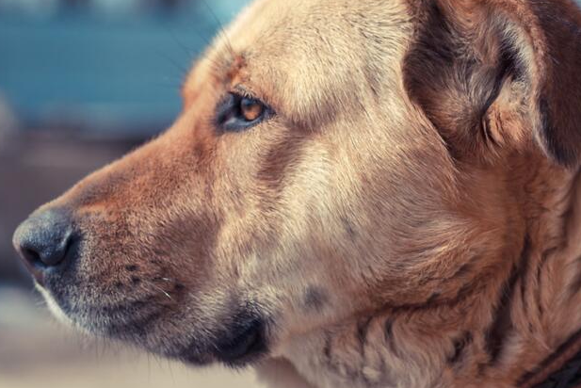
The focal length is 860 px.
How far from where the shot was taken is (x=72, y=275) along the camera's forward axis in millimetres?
1757

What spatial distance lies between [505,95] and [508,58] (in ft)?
0.22

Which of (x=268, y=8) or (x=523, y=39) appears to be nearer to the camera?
(x=523, y=39)

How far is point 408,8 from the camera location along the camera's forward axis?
178 cm

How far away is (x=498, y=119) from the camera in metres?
1.61

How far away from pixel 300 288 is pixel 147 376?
5.46 meters

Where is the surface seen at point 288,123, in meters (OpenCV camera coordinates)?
(0.00, -0.14, 1.80)

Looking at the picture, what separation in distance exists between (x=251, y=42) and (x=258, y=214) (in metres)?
0.39

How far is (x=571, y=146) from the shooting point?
1399mm

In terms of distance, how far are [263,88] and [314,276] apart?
0.41m

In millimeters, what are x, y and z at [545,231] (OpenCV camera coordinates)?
(479, 71, 1616)

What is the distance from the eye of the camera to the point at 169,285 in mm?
1773

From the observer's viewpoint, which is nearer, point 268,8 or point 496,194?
point 496,194

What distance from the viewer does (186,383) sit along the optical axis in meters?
6.96

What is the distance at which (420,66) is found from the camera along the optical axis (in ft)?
5.68

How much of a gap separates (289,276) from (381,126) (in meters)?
0.35

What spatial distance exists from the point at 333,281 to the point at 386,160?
10.3 inches

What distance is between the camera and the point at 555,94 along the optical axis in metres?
1.42

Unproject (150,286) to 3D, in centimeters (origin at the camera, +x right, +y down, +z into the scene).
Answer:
(-29, 19, 177)

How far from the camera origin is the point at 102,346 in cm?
205
